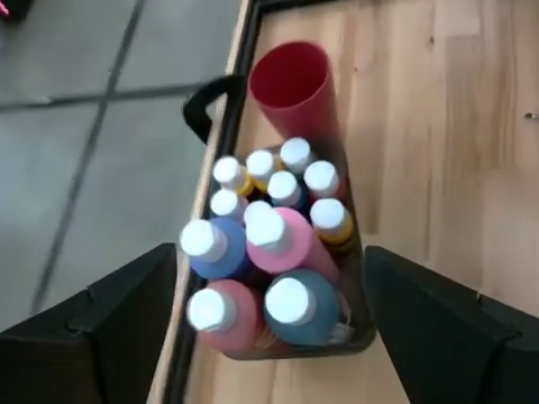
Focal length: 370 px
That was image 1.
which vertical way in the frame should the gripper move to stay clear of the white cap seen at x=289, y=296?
Up.
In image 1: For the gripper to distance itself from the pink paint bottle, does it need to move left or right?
Left.
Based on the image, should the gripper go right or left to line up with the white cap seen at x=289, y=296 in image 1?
Right.
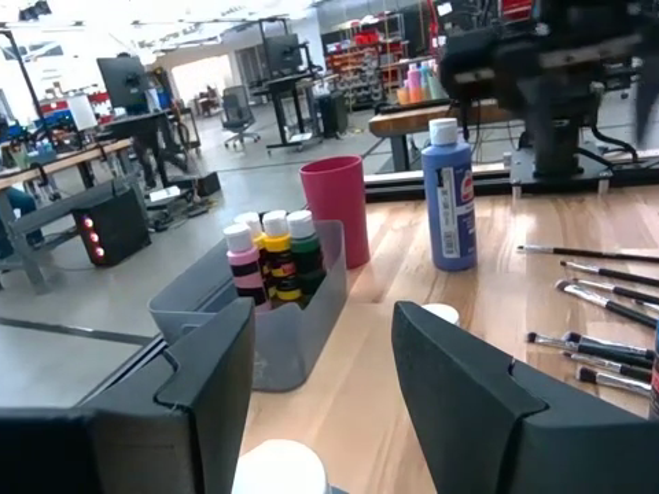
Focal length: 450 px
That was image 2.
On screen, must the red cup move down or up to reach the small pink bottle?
Down.
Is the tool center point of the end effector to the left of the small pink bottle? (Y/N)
N.
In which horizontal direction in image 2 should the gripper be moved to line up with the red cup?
Right.
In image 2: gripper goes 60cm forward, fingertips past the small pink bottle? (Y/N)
Y.
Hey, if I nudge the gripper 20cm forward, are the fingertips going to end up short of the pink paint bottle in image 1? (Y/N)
N.
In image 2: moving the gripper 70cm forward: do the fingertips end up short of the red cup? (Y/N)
N.
